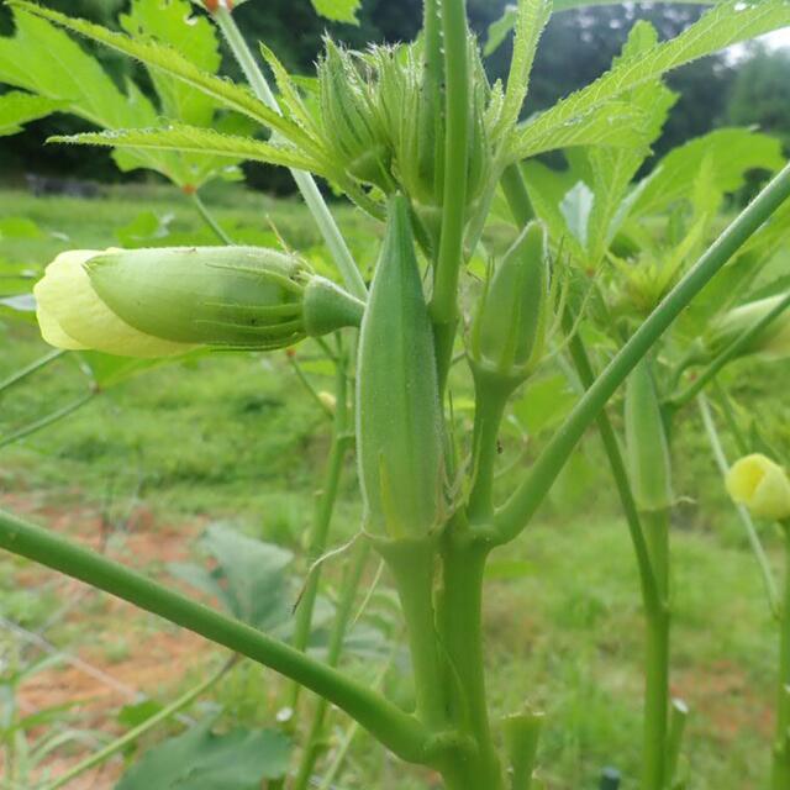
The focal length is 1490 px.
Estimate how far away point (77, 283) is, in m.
0.379
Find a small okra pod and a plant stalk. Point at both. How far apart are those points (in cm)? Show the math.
Small okra pod: at (399, 394), depth ≈ 35.6 cm
Plant stalk: at (300, 177), depth ≈ 44.1 cm
Offset across the image ≈ 7.1 cm
Depth offset = 44.1 - 35.6 = 8.5 cm
Distance = √(offset across the image² + depth offset²) = √(7.1² + 8.5²) = 11.1 cm
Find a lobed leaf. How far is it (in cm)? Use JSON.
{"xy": [195, 143], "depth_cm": 36.6}
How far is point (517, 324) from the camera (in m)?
0.366
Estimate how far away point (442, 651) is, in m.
0.372
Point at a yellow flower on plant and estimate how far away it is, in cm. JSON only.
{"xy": [187, 301], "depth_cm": 37.2}
